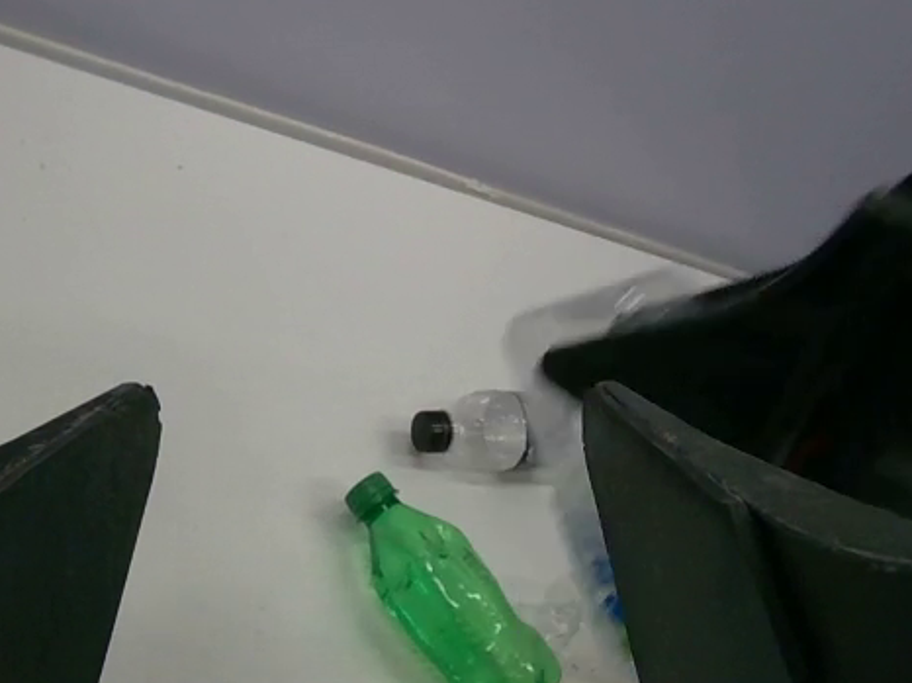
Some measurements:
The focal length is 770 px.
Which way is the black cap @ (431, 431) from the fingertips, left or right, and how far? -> Probably 27 mm right.
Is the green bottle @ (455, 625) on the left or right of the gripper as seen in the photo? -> Right, judging by the image.
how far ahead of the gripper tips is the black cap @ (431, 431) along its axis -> About 185 mm.
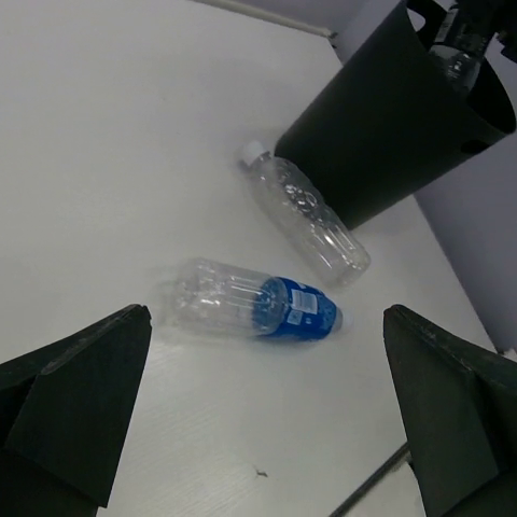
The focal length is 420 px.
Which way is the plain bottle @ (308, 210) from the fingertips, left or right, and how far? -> Probably 38 mm right.
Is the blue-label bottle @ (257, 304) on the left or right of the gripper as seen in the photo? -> Left, judging by the image.
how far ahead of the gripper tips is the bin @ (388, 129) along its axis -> About 319 mm.
